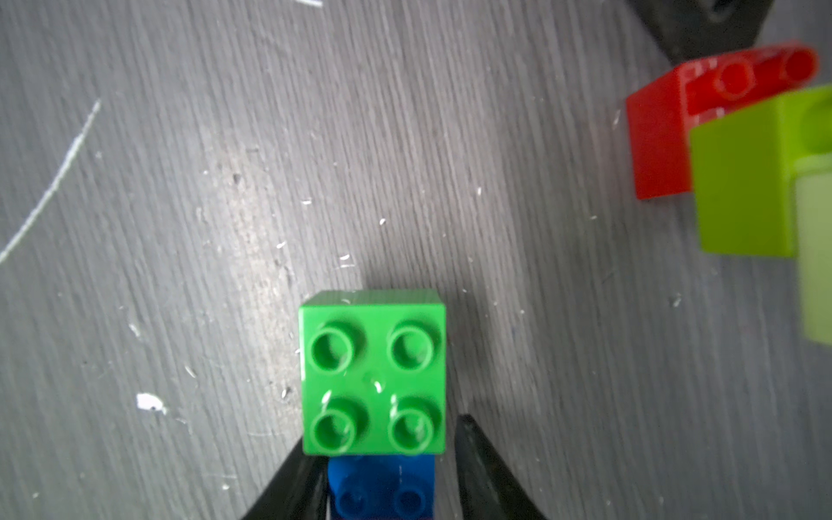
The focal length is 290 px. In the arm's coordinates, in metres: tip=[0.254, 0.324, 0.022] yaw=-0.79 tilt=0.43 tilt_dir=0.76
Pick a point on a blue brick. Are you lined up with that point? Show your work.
Blue brick: pixel (382, 486)
Where the gripper would land: (405, 428)
Offset right in the image ≈ -0.006 m
Offset up in the image ≈ -0.003 m
Image right, in the arm's axes = (cos(yaw), sin(yaw)) = (cos(-0.79), sin(-0.79)) = (0.704, -0.710)
Image up, in the arm's axes = (-sin(yaw), cos(yaw)) = (0.710, 0.704)
Move = offset right · image right + offset up · image up = -0.006 · (0.704, -0.710) + (-0.003) · (0.710, 0.704) = (-0.006, 0.002) m
Target = tip + move = (0.254, 0.324) + (-0.006, 0.002) = (0.248, 0.326) m
Length of the move = √((-0.006)² + 0.002²) = 0.006 m
Lined up (within 0.02 m)? 0.006 < 0.02, so yes
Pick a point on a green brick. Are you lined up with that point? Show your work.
Green brick: pixel (373, 369)
Where the gripper would land: (405, 428)
Offset right in the image ≈ -0.008 m
Offset up in the image ≈ 0.029 m
Image right, in the arm's axes = (cos(yaw), sin(yaw)) = (cos(-0.79), sin(-0.79)) = (0.704, -0.710)
Image up, in the arm's axes = (-sin(yaw), cos(yaw)) = (0.710, 0.704)
Move = offset right · image right + offset up · image up = -0.008 · (0.704, -0.710) + 0.029 · (0.710, 0.704) = (0.015, 0.026) m
Target = tip + move = (0.254, 0.324) + (0.015, 0.026) = (0.269, 0.350) m
Length of the move = √(0.015² + 0.026²) = 0.030 m
Lined up (within 0.02 m)? 0.030 ≥ 0.02, so no
